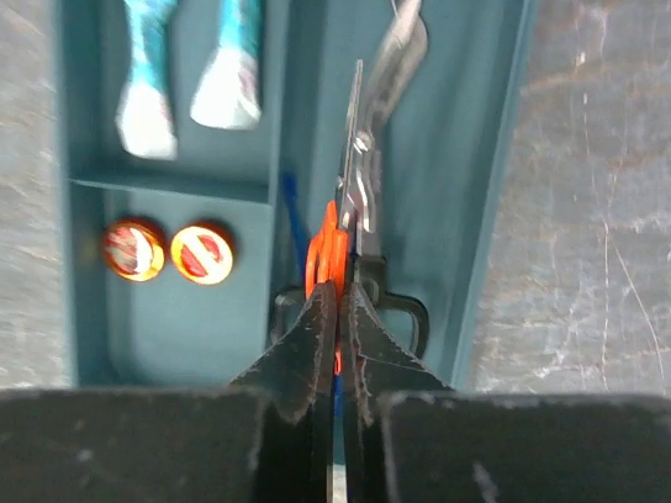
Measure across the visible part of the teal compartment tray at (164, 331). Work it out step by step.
Physical size ≈ 16.0 cm
Edge pixels: (58, 161), (505, 161)
Size in pixels = 505 − 58 = 447 px
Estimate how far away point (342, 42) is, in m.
0.20
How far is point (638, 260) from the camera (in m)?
0.21
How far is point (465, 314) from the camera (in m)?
0.22
